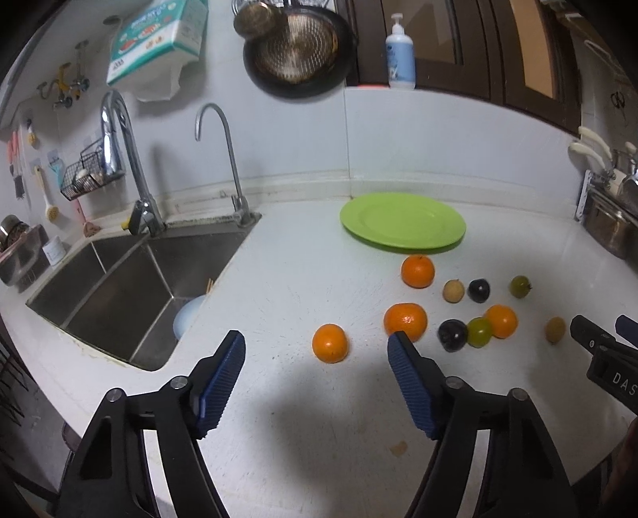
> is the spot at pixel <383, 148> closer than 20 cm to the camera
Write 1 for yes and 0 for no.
0
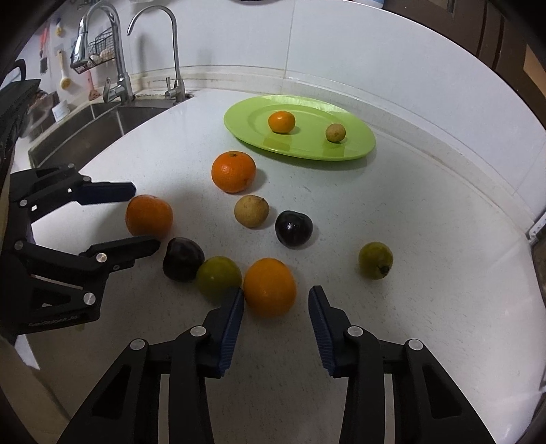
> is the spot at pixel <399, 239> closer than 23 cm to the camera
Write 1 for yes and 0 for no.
1
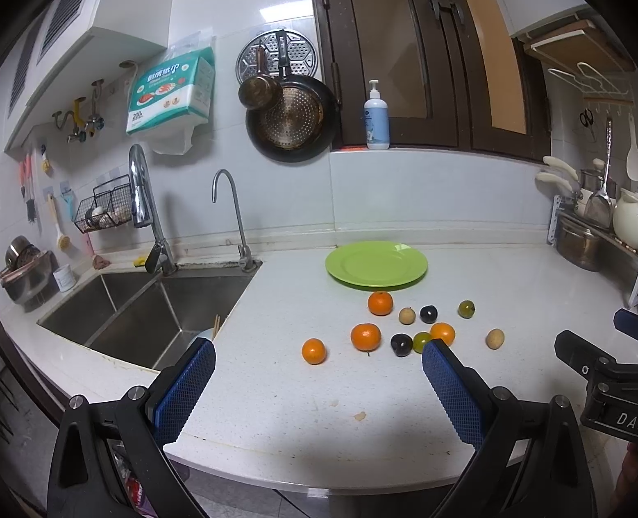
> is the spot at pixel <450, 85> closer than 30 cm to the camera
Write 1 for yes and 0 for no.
0
